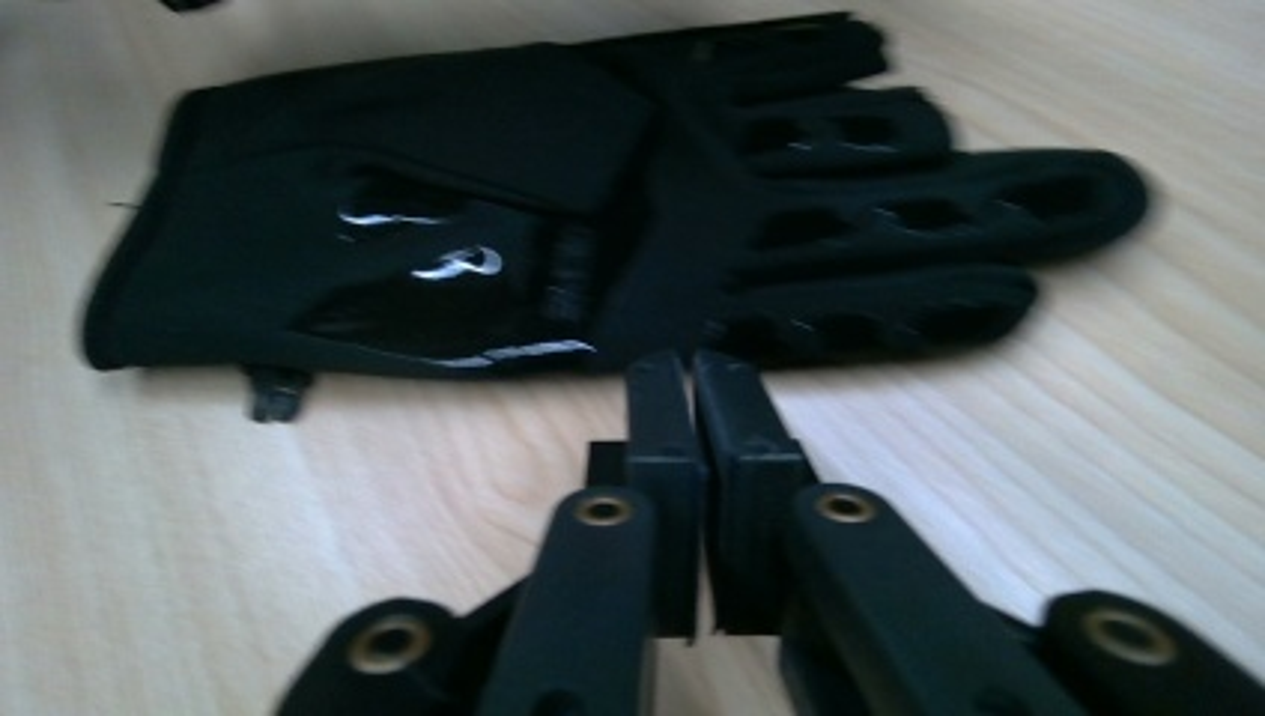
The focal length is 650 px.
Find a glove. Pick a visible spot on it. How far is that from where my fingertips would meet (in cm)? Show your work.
Where the fingertips would meet: pixel (682, 395), depth: about 11.2 cm
Glove: pixel (532, 207), depth: about 13.8 cm
Ahead = object depth - fingertip depth = 13.8 - 11.2 = 2.6 cm
Right of the fingertips: about -3.0 cm
Down from the fingertips: about -3.9 cm
Total distance = sqrt(ahead^2 + right^2 + down^2) = sqrt(2.6^2 + (-3.0)^2 + (-3.9)^2) = 5.6 cm
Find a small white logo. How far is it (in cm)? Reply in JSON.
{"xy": [475, 261], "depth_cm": 13.5}
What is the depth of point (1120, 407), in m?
0.117
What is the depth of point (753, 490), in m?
0.072
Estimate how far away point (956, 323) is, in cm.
12.0
